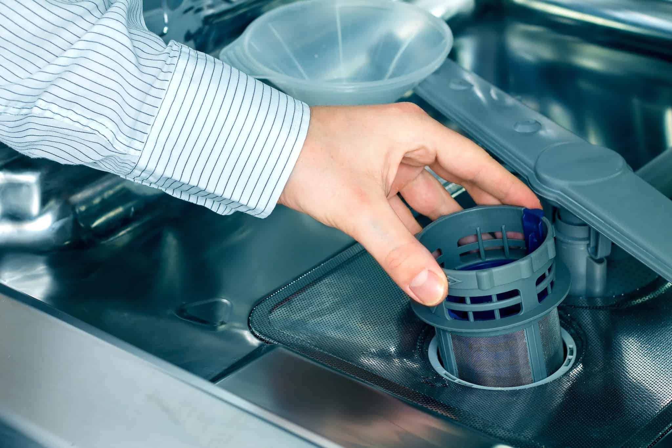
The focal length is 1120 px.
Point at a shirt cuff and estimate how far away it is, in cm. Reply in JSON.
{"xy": [221, 138], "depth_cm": 62.0}
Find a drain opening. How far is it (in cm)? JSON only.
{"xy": [555, 375], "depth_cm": 61.7}
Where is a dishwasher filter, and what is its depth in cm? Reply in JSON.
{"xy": [496, 297], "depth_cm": 58.5}
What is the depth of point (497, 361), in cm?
59.6
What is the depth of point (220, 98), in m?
0.614
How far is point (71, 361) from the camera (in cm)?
53.9
